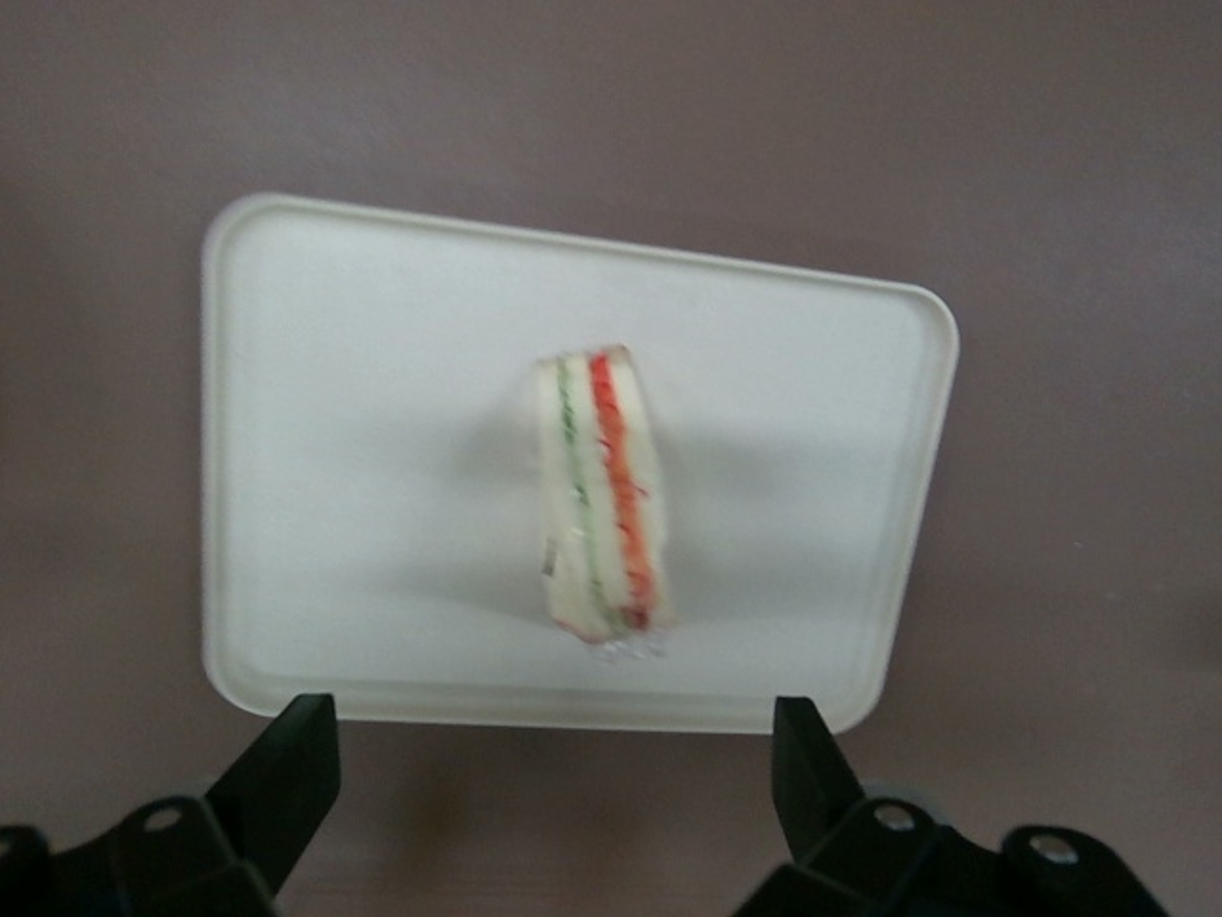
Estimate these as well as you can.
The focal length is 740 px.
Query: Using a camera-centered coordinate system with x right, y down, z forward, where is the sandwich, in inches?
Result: -0.3, 0.5, 14.3
